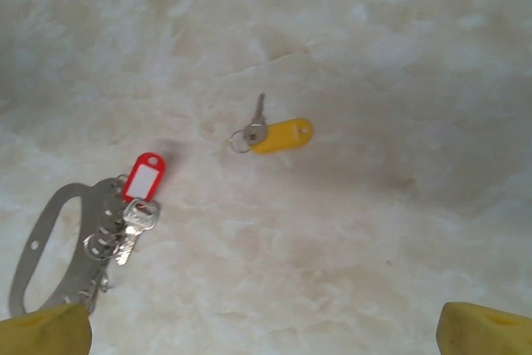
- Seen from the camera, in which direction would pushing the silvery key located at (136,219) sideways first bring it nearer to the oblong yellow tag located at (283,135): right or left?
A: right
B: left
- A
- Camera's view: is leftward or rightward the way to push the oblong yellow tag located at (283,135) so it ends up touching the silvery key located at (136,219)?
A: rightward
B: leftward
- B
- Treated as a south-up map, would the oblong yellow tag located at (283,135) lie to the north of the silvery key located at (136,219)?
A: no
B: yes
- A
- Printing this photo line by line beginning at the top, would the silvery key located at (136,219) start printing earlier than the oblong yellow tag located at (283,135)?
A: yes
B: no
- B
